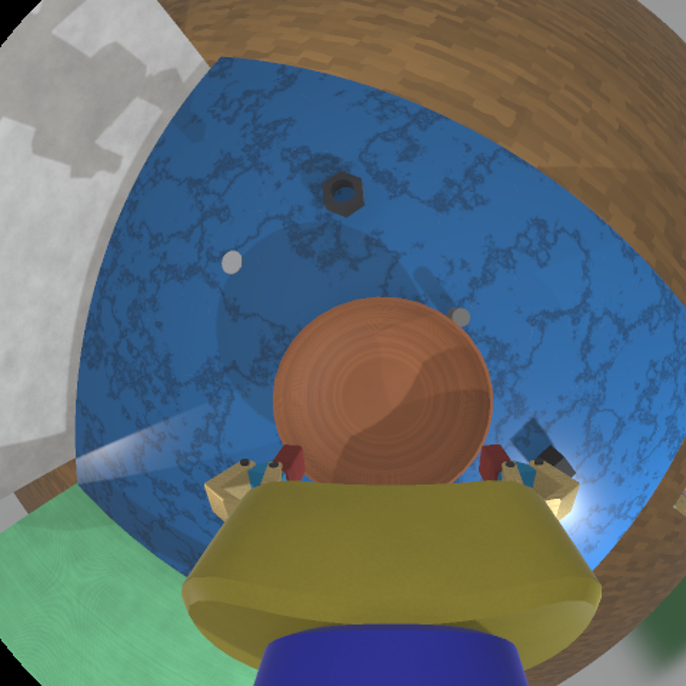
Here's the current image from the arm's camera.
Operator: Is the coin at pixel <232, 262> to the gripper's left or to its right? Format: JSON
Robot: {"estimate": "left"}
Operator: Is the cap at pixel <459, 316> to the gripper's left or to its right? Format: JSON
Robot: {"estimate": "right"}
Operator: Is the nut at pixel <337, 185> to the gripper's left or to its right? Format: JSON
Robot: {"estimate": "left"}
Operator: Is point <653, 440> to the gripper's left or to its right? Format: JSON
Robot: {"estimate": "right"}
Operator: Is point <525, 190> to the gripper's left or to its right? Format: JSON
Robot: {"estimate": "right"}
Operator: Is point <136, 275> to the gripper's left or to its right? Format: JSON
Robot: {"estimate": "left"}
